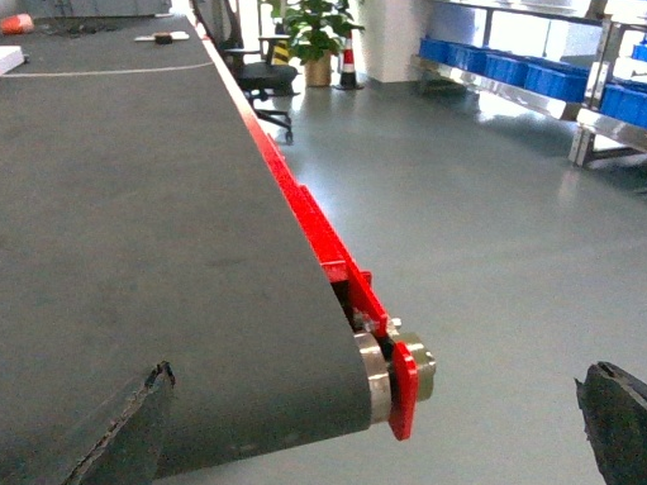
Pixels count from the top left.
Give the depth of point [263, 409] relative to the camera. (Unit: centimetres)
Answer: Roughly 40.9 centimetres.
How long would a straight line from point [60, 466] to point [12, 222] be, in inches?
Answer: Close to 27.0 inches.
